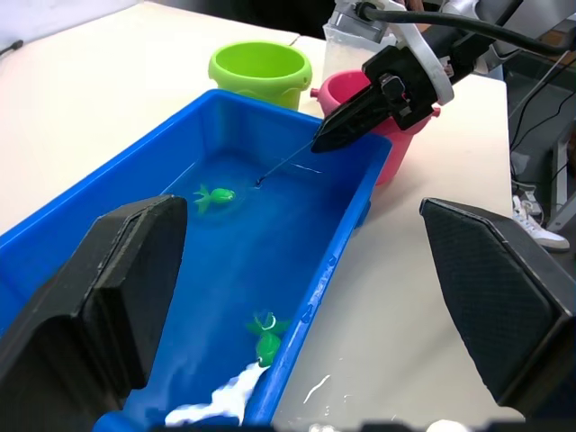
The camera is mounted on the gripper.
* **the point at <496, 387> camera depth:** 7 centimetres
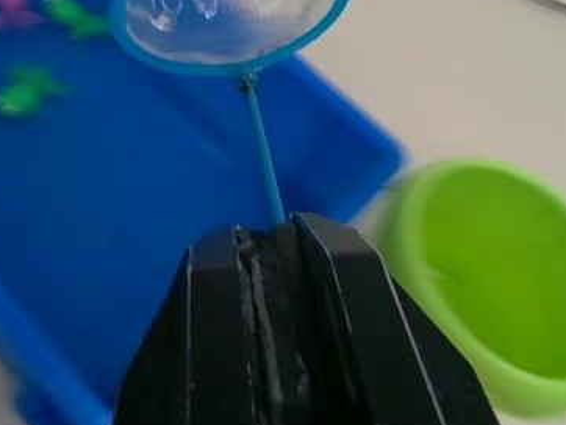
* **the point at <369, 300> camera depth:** 7 centimetres
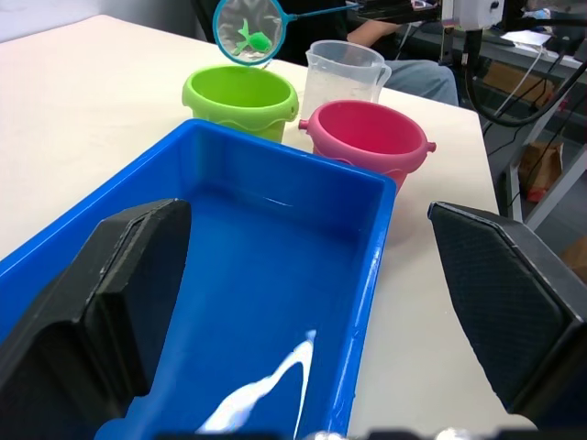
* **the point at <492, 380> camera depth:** 7 centimetres
